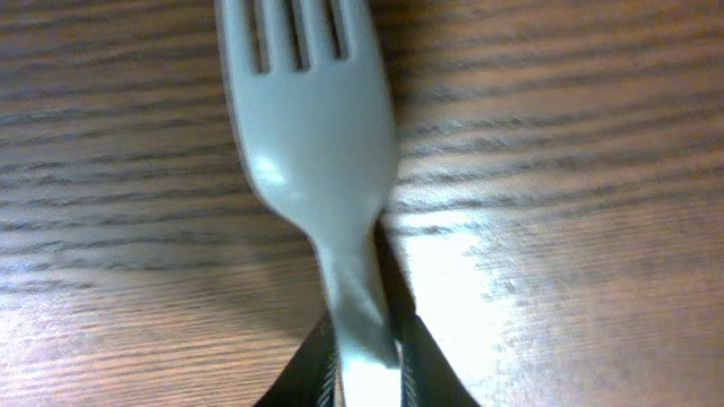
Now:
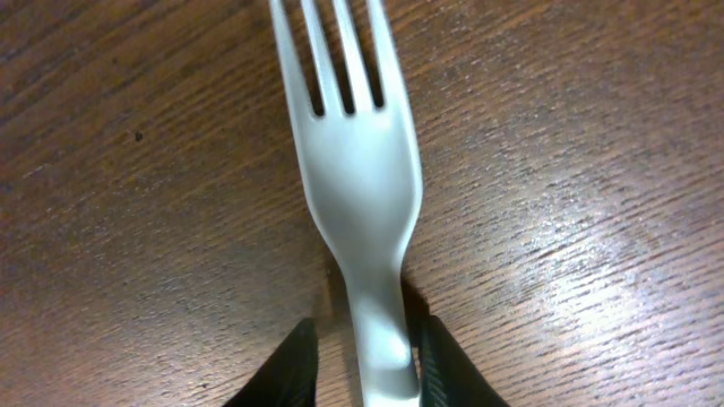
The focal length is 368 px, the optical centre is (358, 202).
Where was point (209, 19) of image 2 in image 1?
out of view
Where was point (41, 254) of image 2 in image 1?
out of view
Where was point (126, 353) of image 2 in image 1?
out of view
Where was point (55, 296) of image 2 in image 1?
out of view
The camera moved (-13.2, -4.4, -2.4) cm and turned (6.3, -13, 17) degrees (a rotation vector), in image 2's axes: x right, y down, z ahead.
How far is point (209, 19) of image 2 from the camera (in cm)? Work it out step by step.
Match in image 1: out of view, so can't triangulate
Depth by eye ≈ 7.4 cm
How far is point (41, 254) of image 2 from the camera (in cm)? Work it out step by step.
Match in image 1: out of view, so can't triangulate
Depth by eye ≈ 9.3 cm
